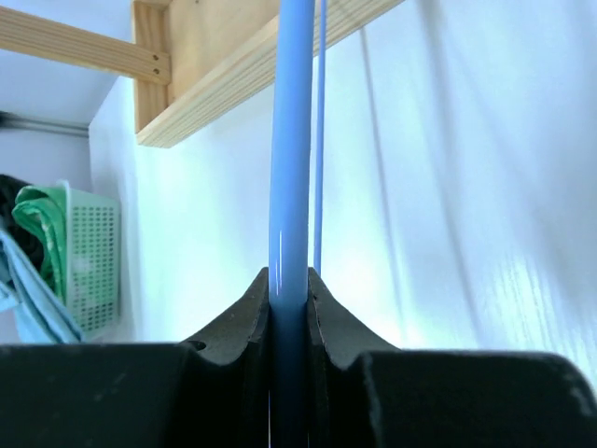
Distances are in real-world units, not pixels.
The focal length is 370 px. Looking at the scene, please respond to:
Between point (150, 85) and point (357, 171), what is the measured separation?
0.411 m

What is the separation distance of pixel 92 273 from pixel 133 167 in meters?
0.227

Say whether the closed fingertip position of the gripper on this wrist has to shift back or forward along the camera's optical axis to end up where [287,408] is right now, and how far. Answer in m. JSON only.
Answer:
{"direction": "back", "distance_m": 0.055}

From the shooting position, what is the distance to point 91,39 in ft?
1.617

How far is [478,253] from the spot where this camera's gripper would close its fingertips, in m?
0.148

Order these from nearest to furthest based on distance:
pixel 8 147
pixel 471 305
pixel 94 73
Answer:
pixel 471 305 → pixel 94 73 → pixel 8 147

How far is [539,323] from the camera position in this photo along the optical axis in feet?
0.690

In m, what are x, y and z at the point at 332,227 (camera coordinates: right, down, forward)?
(0.030, 0.000, 0.327)

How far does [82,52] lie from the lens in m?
0.484

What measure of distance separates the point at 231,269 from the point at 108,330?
47.0cm

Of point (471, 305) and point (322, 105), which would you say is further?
point (322, 105)

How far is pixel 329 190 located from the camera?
12.95 inches

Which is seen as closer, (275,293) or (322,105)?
(275,293)

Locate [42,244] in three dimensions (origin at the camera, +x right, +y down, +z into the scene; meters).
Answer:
(-0.463, 0.030, 0.654)

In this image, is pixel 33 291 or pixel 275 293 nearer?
pixel 275 293

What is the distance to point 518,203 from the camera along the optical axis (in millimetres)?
218

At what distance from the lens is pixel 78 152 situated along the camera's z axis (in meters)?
1.017

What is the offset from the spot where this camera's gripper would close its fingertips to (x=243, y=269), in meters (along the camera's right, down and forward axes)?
(-0.060, 0.029, 0.280)

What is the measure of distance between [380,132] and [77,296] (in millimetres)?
670

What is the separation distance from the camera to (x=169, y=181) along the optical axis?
585 millimetres

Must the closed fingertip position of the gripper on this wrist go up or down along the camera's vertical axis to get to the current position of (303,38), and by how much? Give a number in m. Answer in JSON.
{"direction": "up", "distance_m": 0.077}

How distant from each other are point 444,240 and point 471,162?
0.055m

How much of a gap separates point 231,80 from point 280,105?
0.306m

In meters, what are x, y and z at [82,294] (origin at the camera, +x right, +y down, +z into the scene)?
(-0.420, 0.131, 0.704)

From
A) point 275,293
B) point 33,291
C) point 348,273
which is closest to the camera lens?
point 275,293

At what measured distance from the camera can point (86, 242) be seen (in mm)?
706

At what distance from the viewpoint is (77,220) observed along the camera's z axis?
0.690m
